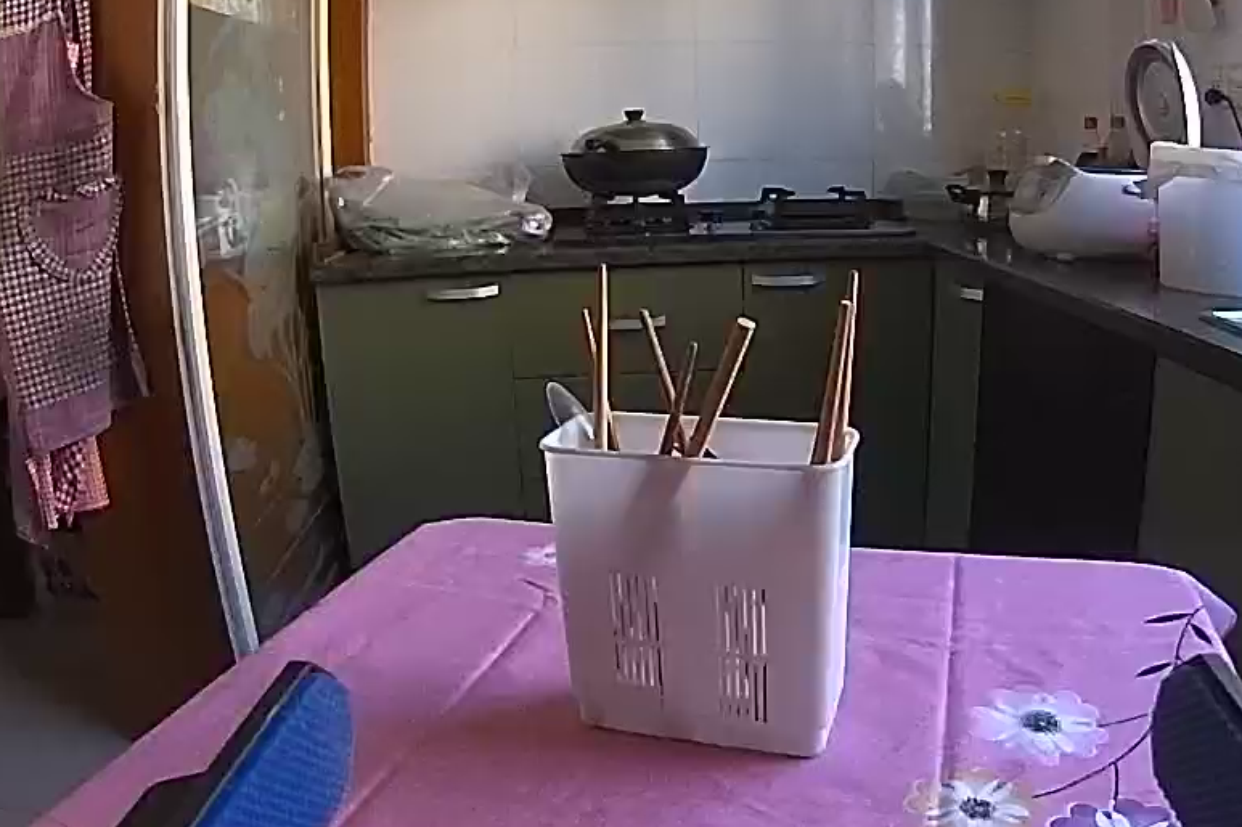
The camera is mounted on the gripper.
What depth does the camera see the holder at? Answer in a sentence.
I'd estimate 462 mm.

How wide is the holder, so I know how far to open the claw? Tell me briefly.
Best guess: 141 mm.

